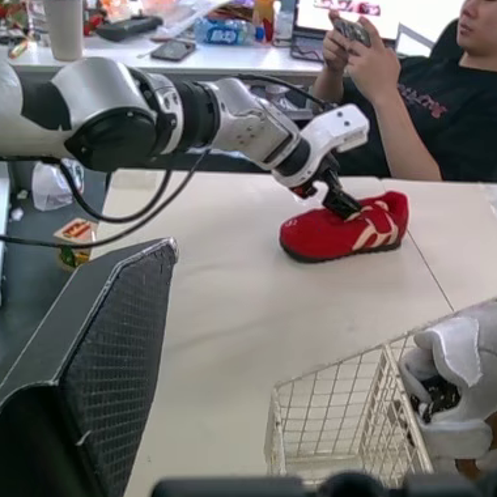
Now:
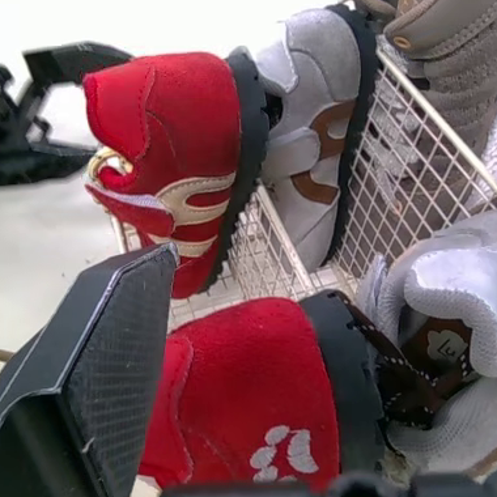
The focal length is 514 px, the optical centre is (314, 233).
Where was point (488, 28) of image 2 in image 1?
out of view
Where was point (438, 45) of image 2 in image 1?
out of view
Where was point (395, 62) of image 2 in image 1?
out of view
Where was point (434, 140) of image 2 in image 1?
out of view
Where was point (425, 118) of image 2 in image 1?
out of view
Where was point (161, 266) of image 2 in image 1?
on the gripper
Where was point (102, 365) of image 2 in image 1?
on the gripper
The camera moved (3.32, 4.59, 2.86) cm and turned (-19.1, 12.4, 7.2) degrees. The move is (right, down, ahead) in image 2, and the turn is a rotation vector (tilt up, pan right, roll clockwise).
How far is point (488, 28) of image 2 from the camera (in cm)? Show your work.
In image 1: out of view, so can't triangulate
Depth by eye ≈ 20.7 cm
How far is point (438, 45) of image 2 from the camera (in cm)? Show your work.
In image 1: out of view, so can't triangulate
Depth by eye ≈ 21.6 cm
